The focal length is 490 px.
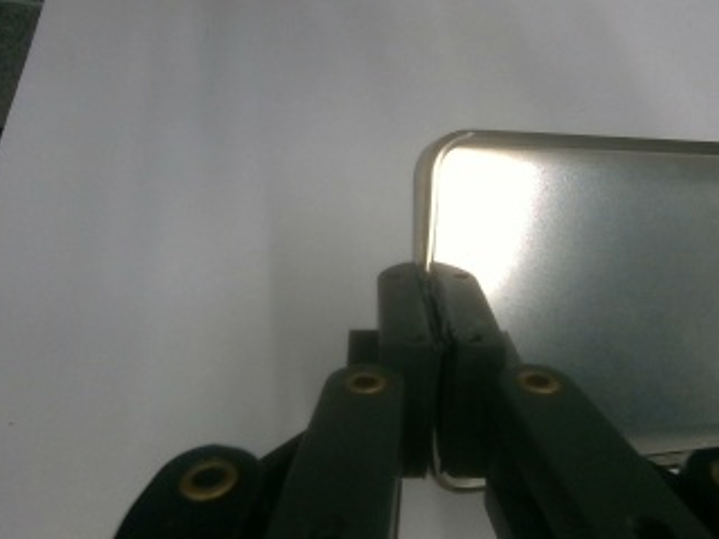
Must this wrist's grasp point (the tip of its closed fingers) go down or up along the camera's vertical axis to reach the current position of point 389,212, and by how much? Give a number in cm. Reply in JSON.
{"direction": "up", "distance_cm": 3.0}

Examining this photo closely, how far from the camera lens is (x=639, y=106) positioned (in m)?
0.270

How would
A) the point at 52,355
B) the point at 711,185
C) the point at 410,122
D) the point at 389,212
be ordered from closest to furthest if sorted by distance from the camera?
the point at 711,185
the point at 52,355
the point at 389,212
the point at 410,122

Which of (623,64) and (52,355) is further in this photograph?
(623,64)

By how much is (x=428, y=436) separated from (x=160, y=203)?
0.139 metres

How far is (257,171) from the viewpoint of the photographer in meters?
0.191

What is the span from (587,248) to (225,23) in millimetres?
201

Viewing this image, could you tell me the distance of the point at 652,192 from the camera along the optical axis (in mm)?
96

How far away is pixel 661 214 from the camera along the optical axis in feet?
0.317

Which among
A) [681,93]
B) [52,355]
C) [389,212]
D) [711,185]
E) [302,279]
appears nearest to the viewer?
[711,185]

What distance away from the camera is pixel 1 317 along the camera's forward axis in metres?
0.148

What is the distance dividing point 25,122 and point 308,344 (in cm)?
13.1

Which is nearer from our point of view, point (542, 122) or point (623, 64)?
point (542, 122)

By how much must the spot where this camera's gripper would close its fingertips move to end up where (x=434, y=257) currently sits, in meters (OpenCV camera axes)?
(0.002, -0.009, -0.017)

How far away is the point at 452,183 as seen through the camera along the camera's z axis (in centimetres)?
9.2

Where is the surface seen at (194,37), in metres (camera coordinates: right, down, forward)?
(-0.073, -0.103, 0.218)

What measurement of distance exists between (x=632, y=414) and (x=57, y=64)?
0.753ft

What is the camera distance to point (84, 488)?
13.2 cm

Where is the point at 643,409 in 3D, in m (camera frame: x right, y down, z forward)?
(0.062, 0.031, 0.104)

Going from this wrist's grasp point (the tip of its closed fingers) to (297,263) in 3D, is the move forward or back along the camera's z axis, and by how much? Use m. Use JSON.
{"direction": "forward", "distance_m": 0.064}

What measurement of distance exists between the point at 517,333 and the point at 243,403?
9.0cm

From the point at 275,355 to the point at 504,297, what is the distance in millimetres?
86

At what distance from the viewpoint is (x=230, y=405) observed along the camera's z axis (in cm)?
14.9

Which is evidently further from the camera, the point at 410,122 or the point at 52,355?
the point at 410,122

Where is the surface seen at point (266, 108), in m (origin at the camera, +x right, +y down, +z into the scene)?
(-0.039, -0.068, 0.207)

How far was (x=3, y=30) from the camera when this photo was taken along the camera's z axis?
1.040 meters

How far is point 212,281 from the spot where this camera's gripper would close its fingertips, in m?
0.083
